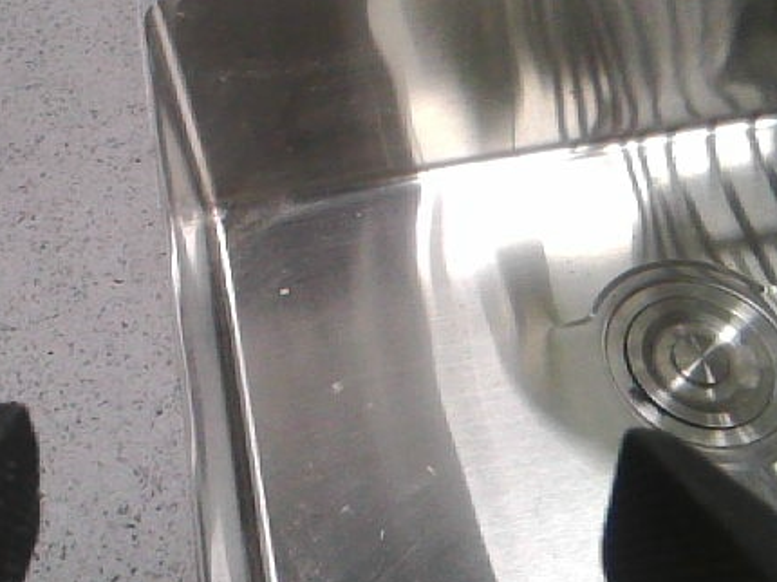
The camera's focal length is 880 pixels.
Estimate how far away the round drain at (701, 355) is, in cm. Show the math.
Physical span ≈ 11.8 cm
Edges: (681, 262), (723, 451)
Span in pixels = √((723 - 681)² + (451 - 262)²) = 194 px
Depth = focal length × physical span / span in pixels = 880 × 11.8 / 194 = 53.5 cm
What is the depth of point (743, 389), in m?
0.515
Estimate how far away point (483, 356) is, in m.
0.529
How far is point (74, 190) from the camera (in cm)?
37.4
